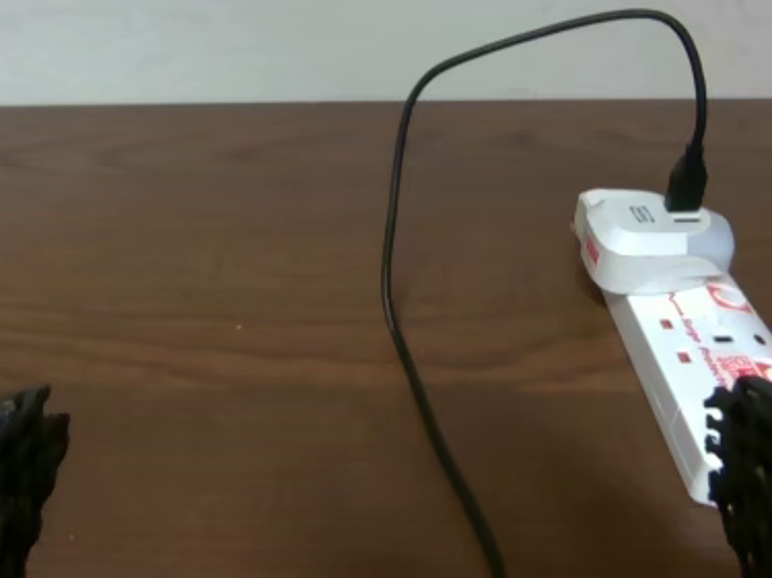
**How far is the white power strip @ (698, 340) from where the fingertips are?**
approximately 0.260 metres

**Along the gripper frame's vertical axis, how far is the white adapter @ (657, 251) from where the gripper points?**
down 0.083 metres

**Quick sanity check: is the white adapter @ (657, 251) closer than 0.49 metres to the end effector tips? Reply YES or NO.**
YES

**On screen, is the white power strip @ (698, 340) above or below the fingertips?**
above

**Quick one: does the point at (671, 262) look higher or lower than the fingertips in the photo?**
higher

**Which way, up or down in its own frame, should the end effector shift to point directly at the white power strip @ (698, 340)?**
down

